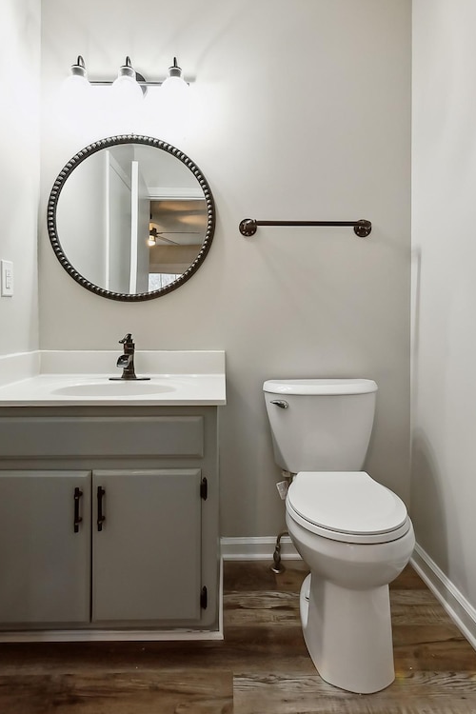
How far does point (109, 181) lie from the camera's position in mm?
1899

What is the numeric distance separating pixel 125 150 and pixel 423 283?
1290 mm

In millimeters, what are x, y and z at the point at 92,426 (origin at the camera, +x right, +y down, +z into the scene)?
(-428, 200, 1443)

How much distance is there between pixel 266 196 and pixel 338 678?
1.62 m

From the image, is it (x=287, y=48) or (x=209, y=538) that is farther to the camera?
(x=287, y=48)

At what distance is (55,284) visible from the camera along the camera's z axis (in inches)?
76.3

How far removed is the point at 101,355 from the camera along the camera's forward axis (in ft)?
6.37

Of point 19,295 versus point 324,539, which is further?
point 19,295

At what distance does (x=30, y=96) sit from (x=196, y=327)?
1.09 meters

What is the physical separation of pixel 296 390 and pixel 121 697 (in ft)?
3.36

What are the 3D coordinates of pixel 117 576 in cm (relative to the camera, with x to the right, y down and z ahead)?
(-35, 64, 146)

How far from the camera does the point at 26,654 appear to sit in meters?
1.49

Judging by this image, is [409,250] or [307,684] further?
[409,250]

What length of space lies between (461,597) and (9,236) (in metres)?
1.94

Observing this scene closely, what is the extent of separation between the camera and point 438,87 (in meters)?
1.70

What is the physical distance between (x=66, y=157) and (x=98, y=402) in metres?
1.09

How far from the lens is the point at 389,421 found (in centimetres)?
204

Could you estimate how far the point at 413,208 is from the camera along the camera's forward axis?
195cm

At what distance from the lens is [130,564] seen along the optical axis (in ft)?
4.79

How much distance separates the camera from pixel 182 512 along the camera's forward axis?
1458 mm

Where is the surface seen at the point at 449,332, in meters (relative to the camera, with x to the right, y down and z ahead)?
(0.73, -0.09, 1.67)
